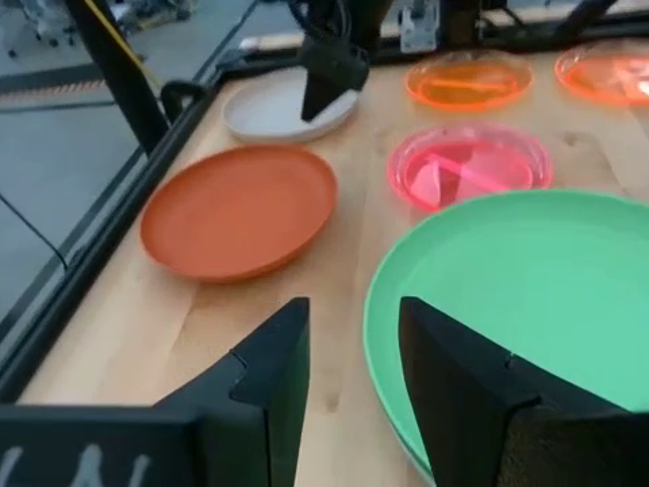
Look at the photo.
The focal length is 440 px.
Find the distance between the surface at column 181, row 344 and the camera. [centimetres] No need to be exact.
The depth is 36 centimetres.
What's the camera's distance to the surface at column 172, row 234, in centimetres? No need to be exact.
That's 44 centimetres.
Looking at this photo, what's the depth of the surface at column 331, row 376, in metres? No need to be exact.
That's 0.32 metres.
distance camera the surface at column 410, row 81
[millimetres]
That's 609 millimetres.
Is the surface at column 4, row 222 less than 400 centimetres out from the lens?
Yes
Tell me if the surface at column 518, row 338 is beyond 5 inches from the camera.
Yes
